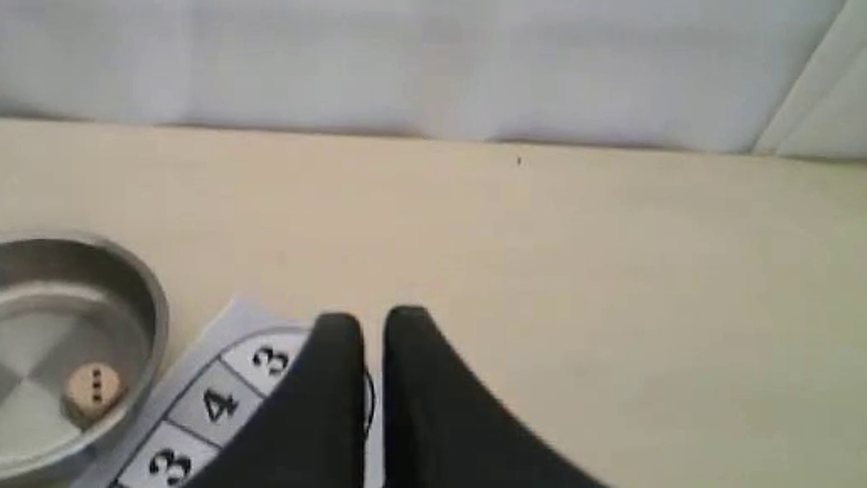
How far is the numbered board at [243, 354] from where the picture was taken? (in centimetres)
52.8 centimetres
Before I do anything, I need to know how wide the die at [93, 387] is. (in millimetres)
36 millimetres
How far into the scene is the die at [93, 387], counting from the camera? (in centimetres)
47.4 centimetres
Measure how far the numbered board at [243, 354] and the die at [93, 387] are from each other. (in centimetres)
9.6 centimetres
